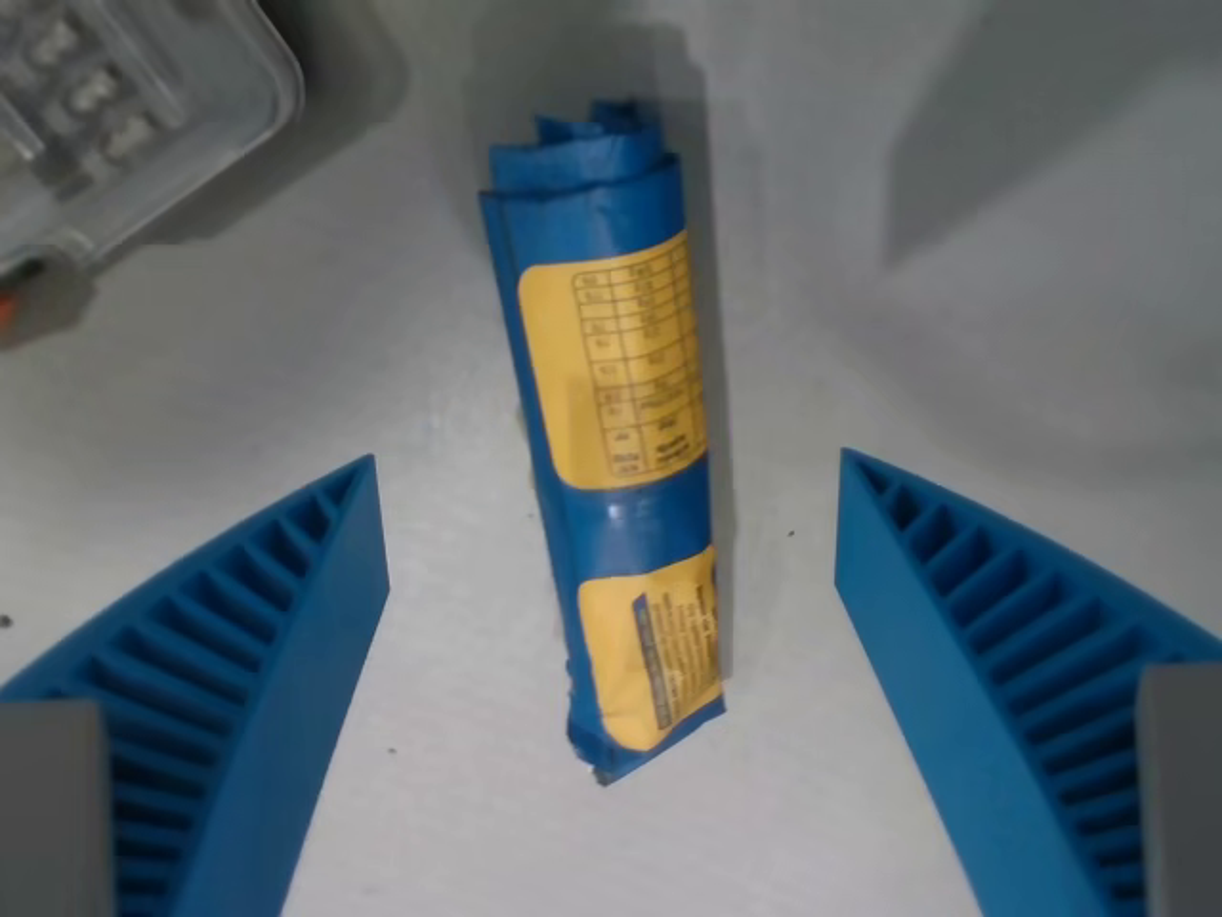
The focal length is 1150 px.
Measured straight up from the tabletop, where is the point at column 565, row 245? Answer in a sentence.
Its height is 2.6 cm.
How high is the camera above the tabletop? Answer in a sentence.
It's 24.2 cm up.
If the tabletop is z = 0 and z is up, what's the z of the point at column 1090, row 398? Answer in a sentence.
Its height is 0.0 cm.
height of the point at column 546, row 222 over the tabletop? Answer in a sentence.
Its height is 2.5 cm.
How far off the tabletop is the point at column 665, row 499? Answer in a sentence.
Its height is 2.7 cm.
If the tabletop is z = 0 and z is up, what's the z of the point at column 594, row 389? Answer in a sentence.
Its height is 2.8 cm.
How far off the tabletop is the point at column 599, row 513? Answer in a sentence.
It's 2.7 cm up.
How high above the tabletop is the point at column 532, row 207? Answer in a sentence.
Its height is 2.4 cm.
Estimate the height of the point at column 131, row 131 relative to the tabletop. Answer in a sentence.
It's 1.6 cm up.
